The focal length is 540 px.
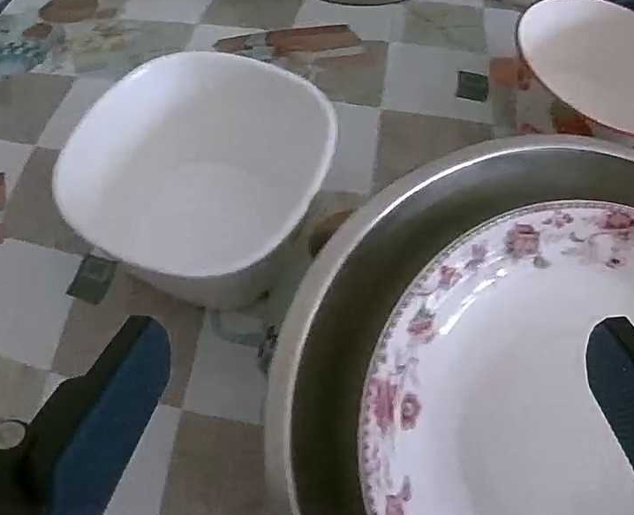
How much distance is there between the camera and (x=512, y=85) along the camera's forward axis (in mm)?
312

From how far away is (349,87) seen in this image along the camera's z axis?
1.020ft

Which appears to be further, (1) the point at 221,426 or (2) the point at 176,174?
(2) the point at 176,174

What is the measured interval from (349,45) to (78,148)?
0.638 ft

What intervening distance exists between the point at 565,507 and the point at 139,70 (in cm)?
25.6

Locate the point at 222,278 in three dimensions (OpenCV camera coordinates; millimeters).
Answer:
(-33, 8, 190)

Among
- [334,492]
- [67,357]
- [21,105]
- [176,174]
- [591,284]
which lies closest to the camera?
[334,492]

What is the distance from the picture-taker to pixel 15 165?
0.929ft

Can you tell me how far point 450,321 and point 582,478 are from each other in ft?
0.268

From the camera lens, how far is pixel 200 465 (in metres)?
0.209

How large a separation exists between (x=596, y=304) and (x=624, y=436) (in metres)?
0.126

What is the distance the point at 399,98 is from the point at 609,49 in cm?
13.5

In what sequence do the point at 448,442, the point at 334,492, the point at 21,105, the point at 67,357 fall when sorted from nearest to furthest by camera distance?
1. the point at 334,492
2. the point at 448,442
3. the point at 67,357
4. the point at 21,105

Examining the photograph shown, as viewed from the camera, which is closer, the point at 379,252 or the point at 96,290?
the point at 379,252

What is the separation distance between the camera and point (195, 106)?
0.251 meters

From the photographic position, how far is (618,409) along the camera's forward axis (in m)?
0.092

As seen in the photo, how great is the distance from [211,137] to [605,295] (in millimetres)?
199

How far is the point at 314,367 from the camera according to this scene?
0.542 ft

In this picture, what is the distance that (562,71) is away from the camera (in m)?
0.294

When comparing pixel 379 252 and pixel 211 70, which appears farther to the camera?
pixel 211 70

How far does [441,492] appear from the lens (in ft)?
0.550

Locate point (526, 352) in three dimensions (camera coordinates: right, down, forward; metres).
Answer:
(0.079, 0.038, 0.195)

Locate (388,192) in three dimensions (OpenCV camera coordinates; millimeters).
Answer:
(26, -24, 194)
